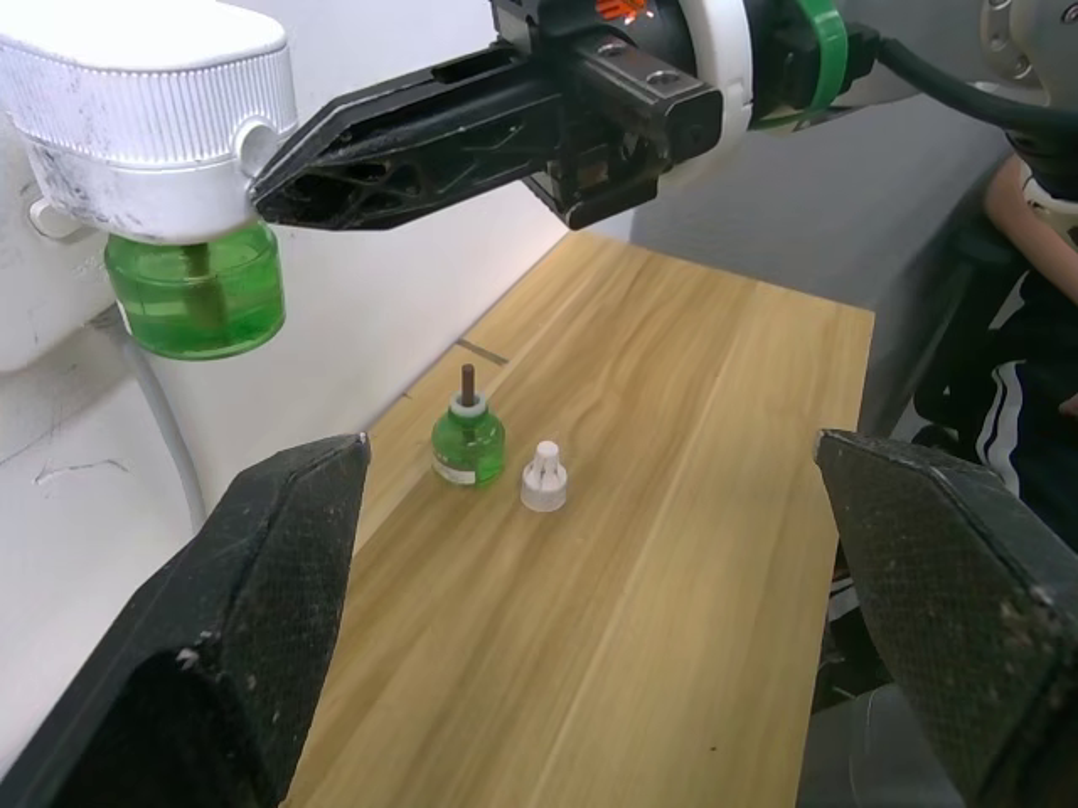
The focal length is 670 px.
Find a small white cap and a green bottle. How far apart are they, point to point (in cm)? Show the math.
Small white cap: pixel (544, 487), depth ≈ 39.1 cm
Green bottle: pixel (469, 433), depth ≈ 39.2 cm
Difference across the image ≈ 5.4 cm
Depth difference = 39.2 - 39.1 = 0.1 cm
Total distance = √(difference across the image² + depth difference²) = √(5.4² + 0.1²) = 5.4 cm
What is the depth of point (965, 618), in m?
0.07
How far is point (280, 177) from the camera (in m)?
0.14
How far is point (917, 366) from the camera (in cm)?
97.4
